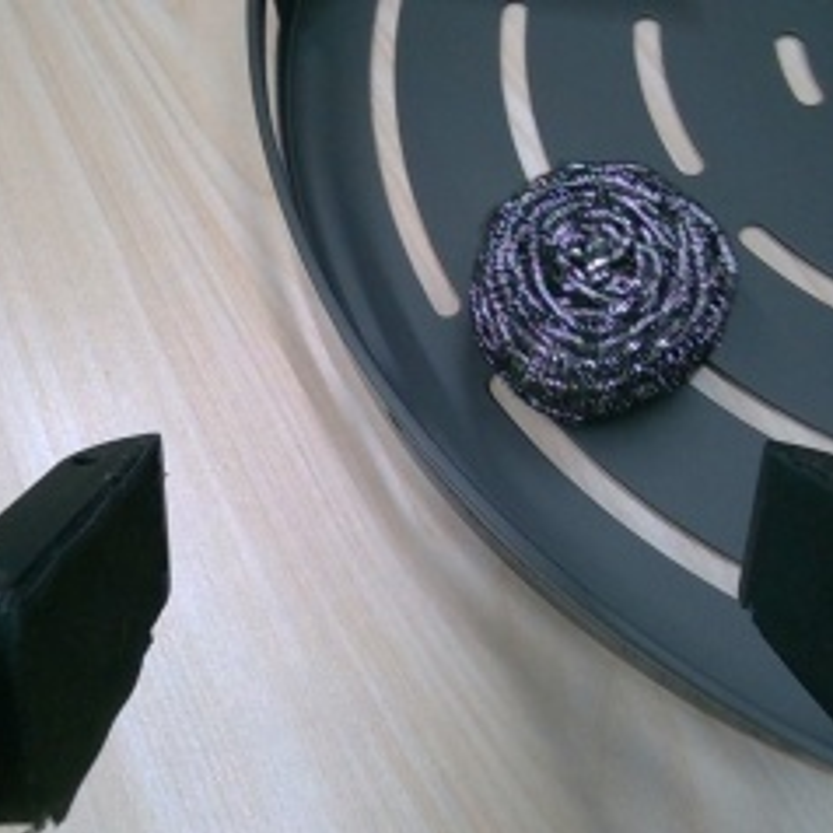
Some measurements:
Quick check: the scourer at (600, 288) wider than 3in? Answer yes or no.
No
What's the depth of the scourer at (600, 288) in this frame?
6.5in
